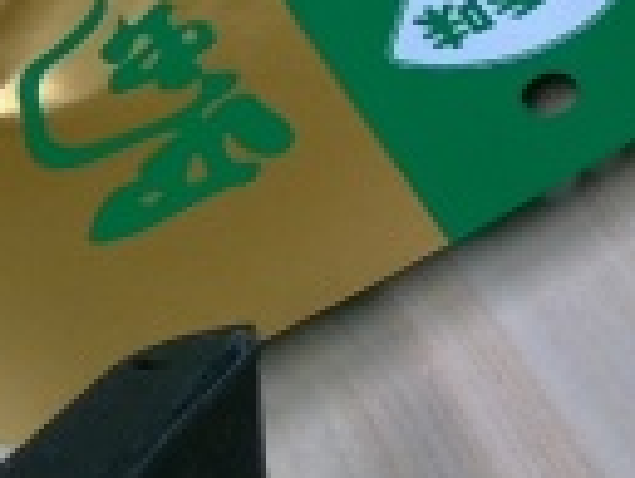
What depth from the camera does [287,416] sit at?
13.8 cm

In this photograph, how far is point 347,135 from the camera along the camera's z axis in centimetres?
15.6

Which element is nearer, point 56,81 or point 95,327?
point 95,327

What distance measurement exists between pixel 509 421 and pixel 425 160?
0.132 ft

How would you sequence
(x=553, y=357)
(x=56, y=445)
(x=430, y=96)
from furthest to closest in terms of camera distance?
(x=430, y=96)
(x=553, y=357)
(x=56, y=445)

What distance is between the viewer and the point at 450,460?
0.423 ft

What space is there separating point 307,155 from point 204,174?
0.01m

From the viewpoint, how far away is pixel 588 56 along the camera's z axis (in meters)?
0.15

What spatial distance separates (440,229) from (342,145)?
0.02 m

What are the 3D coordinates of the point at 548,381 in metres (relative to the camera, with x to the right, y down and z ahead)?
(0.029, 0.018, 0.131)

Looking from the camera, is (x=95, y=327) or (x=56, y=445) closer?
(x=56, y=445)

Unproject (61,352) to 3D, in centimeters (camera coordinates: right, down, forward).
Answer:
(-3.2, 1.5, 15.1)

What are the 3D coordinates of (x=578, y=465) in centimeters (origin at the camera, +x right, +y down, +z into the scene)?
(3.1, 2.7, 12.4)

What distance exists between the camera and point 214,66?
16.9 centimetres

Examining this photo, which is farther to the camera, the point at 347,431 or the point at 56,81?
the point at 56,81

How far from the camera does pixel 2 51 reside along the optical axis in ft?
0.60

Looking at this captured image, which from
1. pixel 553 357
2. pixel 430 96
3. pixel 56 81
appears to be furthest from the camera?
pixel 56 81

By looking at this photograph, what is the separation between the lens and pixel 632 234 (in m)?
0.14

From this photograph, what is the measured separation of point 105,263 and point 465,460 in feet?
0.19

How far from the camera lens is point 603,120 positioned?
0.14m

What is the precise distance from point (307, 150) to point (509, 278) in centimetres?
3.6

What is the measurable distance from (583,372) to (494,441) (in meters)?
0.01

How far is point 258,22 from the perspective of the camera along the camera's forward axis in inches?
6.75
